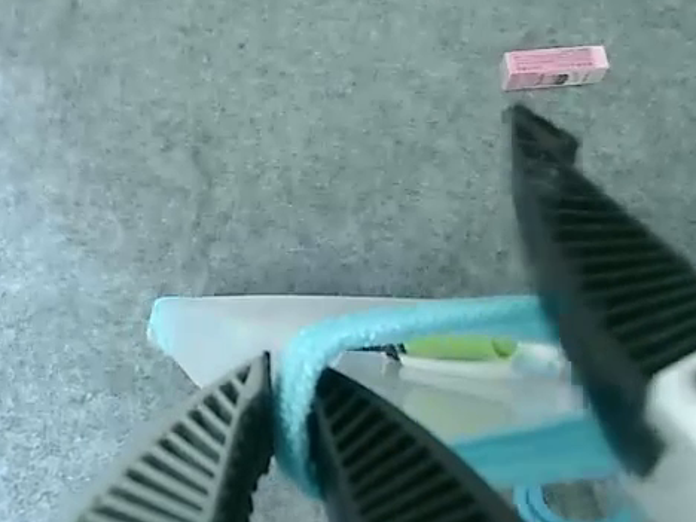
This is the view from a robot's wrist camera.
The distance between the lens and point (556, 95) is 39 centimetres.
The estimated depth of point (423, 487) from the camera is 9 centimetres.
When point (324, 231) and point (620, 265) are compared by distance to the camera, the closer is point (620, 265).
